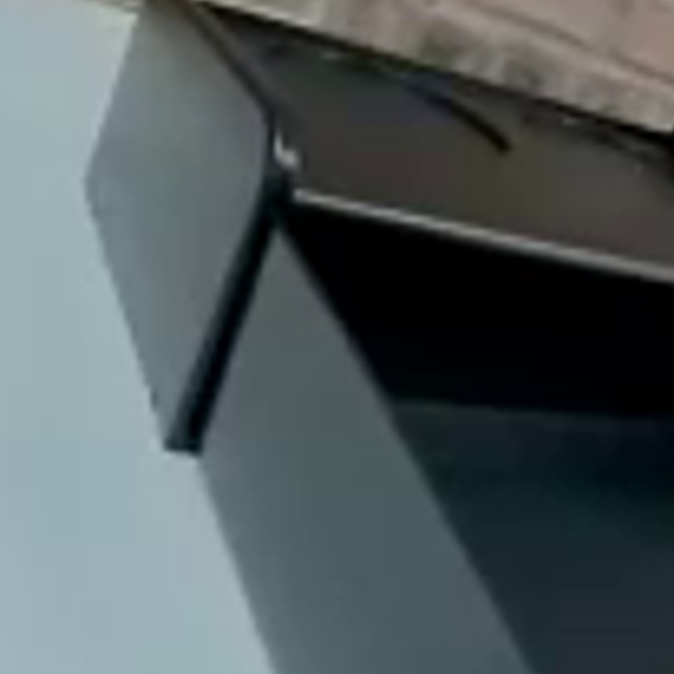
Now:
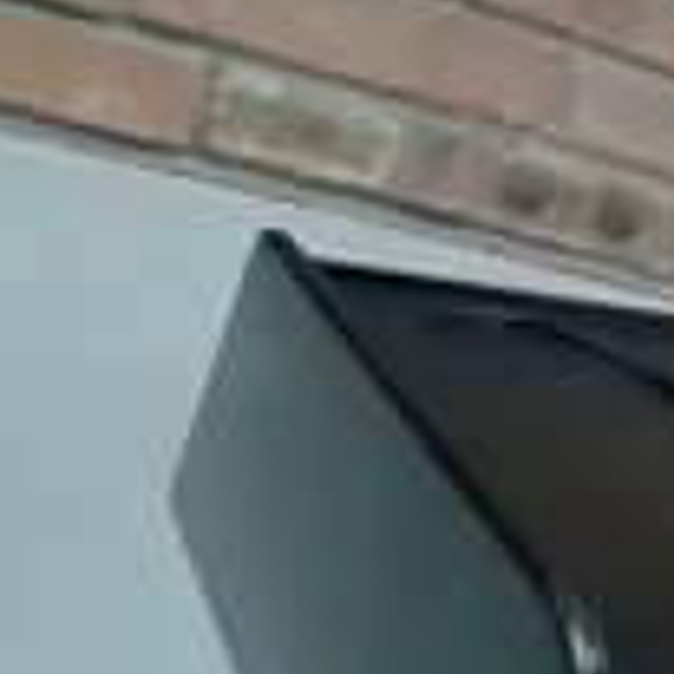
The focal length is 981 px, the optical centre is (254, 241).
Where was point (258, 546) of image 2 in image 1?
[135, 179]
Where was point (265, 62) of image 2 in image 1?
out of view
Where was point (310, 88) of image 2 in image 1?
out of view
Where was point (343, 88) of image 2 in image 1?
out of view
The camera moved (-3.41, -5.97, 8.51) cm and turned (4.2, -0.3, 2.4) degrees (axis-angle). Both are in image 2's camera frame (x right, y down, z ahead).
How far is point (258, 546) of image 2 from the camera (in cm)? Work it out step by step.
Match in image 1: (135, 179)
Lens distortion: too large to triangulate
Depth ≈ 20.0 cm
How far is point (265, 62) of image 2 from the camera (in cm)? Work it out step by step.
Match in image 1: out of view, so can't triangulate
Depth ≈ 50.4 cm
